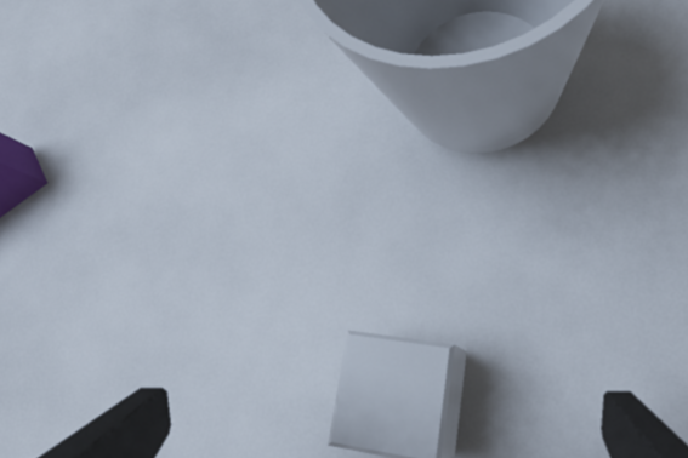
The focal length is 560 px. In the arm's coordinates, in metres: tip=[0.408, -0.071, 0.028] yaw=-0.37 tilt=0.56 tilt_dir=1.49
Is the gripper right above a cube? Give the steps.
Cube: at (398, 398)
Where the gripper would land: (404, 407)
Offset right in the picture ≈ -0.001 m
Offset up in the picture ≈ 0.003 m
Picture right, in the arm's axes = (cos(yaw), sin(yaw)) = (cos(-0.37), sin(-0.37)) = (0.932, -0.362)
Picture up, in the arm's axes = (-sin(yaw), cos(yaw)) = (0.362, 0.932)
Move = offset right × picture right + offset up × picture up = -0.001 × (0.932, -0.362) + 0.003 × (0.362, 0.932) = (0.000, 0.003) m
Goal = tip + move = (0.408, -0.071) + (0.000, 0.003) = (0.408, -0.068) m
Distance to move = √(0.000² + 0.003²) = 0.003 m
Lined up (within 0.02 m)? 0.003 < 0.02, so yes
